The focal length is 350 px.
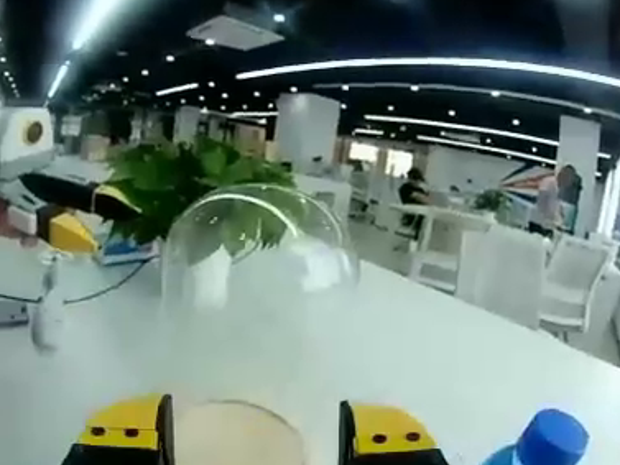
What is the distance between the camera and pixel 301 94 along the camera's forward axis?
4917 mm

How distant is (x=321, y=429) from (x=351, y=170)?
16.535ft

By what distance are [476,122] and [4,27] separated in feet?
23.510

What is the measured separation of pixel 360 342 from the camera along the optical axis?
598 millimetres

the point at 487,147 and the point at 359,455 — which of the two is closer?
the point at 359,455

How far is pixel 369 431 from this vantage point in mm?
84

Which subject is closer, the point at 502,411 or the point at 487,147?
the point at 502,411

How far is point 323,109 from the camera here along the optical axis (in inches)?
199.44

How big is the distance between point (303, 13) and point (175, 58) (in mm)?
2370

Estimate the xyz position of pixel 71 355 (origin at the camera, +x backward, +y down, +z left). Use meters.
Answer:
(-0.378, 0.176, 0.325)

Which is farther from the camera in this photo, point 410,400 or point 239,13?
point 239,13

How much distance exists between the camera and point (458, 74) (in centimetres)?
412.5

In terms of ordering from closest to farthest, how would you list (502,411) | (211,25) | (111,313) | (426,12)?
(502,411) → (111,313) → (426,12) → (211,25)

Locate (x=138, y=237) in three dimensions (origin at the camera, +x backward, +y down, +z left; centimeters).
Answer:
(-54.6, 0.9, 29.2)

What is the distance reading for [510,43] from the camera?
284.2 centimetres

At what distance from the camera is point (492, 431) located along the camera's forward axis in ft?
1.246

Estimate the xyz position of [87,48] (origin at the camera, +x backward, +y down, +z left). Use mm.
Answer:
(-3798, -2752, 3139)

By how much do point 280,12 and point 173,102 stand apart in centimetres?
231.1

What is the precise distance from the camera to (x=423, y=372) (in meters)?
0.524

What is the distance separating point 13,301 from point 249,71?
16.684ft

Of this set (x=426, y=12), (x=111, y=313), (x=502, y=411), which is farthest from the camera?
(x=426, y=12)

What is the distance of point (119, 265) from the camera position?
2.353 feet

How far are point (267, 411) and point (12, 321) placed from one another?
0.418m
